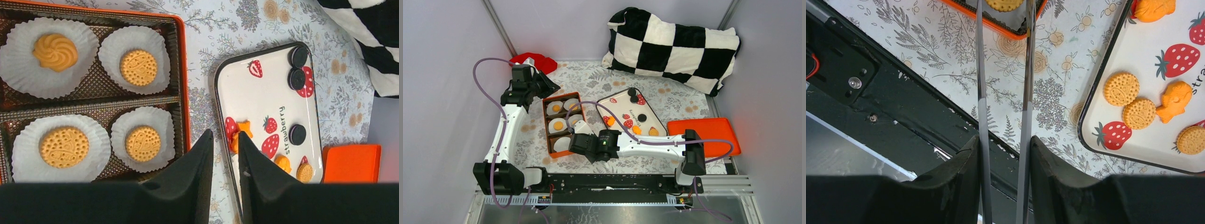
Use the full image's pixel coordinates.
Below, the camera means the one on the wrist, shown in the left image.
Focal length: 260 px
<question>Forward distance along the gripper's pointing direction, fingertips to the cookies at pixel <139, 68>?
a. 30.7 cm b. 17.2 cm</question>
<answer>b.</answer>
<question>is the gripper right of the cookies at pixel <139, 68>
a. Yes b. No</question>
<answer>a.</answer>
